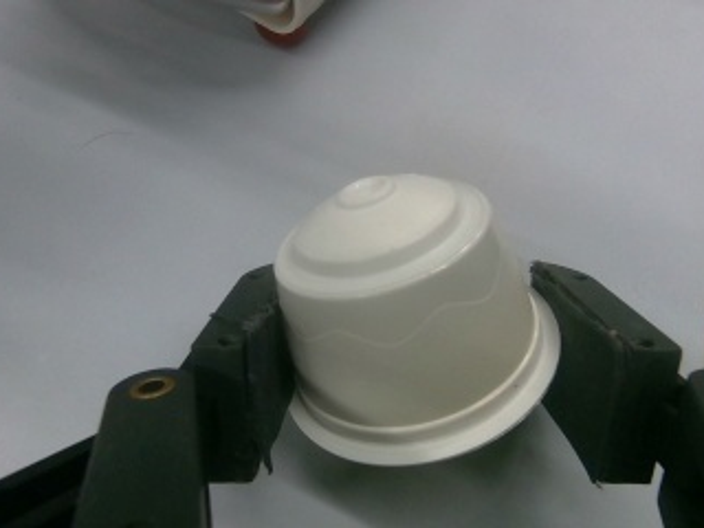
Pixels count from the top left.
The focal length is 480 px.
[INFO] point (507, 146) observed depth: 14.0 centimeters
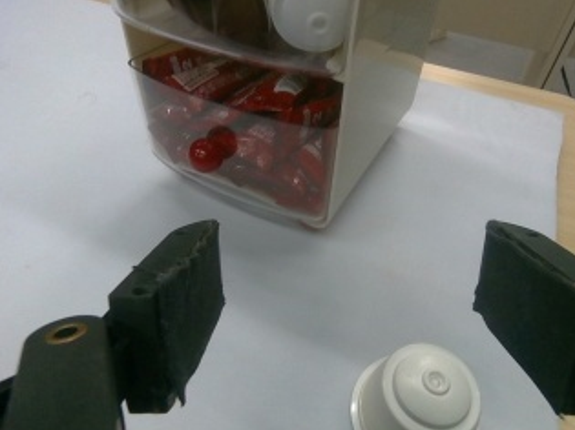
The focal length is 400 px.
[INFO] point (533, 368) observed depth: 7.5 centimeters
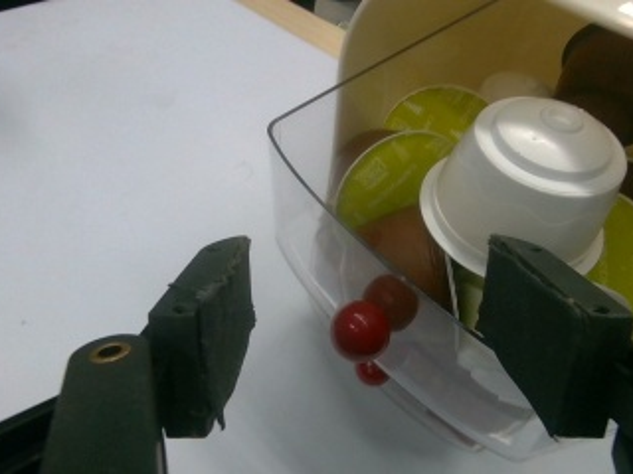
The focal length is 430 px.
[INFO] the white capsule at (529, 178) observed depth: 9.6 centimeters
